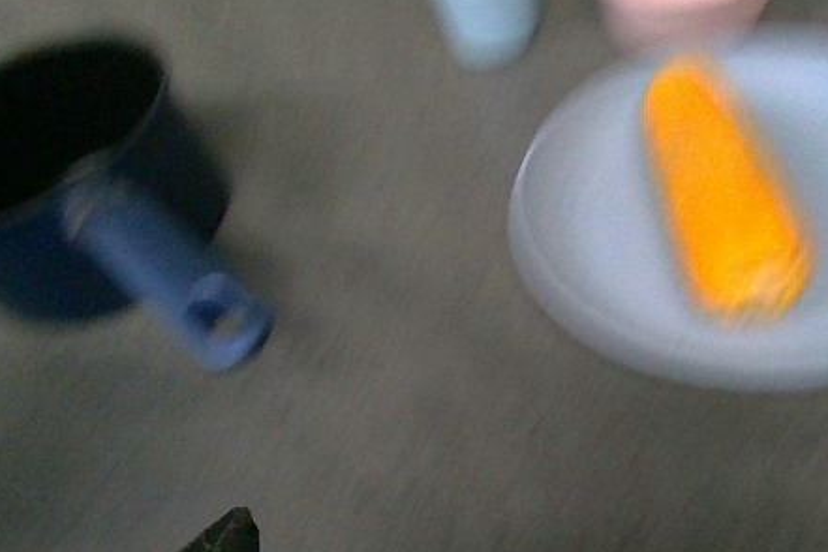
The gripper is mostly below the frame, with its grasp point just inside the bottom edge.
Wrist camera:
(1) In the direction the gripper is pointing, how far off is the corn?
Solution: approx. 8.2 inches
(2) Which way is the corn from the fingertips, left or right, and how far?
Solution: right by 3.5 inches
